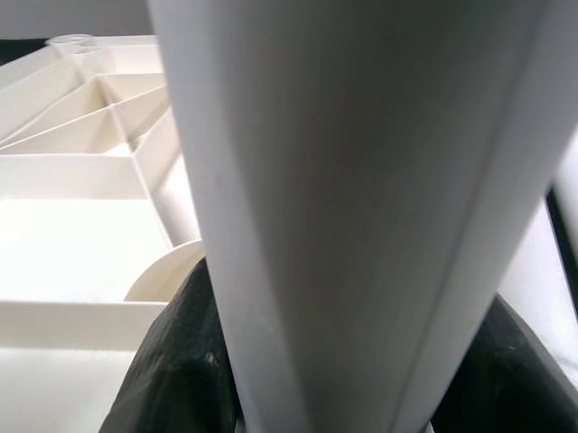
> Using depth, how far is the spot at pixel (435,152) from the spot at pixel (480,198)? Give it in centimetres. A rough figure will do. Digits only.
1
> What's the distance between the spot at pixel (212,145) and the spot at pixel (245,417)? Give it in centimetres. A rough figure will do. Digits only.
5
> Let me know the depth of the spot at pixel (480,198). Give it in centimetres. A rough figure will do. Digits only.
5
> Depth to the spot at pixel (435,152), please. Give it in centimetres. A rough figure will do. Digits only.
5
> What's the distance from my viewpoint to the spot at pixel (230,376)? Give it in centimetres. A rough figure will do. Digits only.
6
